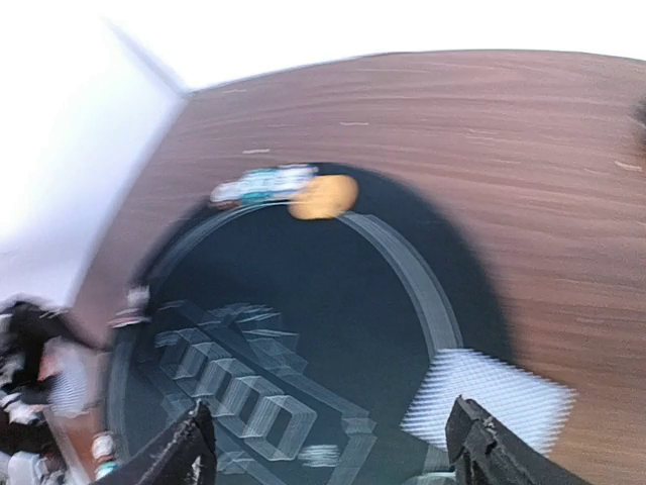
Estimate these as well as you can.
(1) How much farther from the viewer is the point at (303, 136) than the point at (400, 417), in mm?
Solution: 194mm
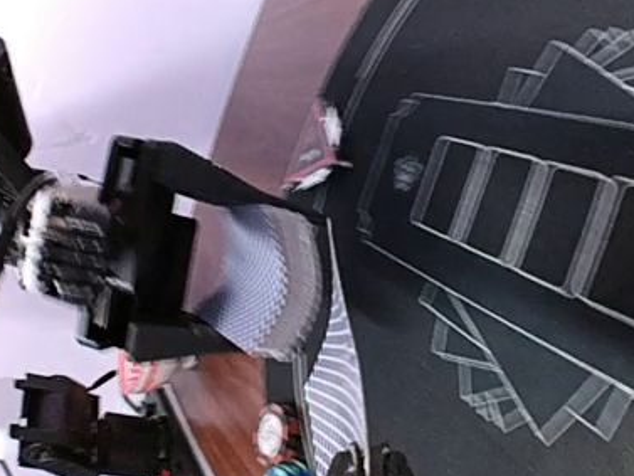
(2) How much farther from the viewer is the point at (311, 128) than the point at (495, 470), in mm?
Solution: 177mm
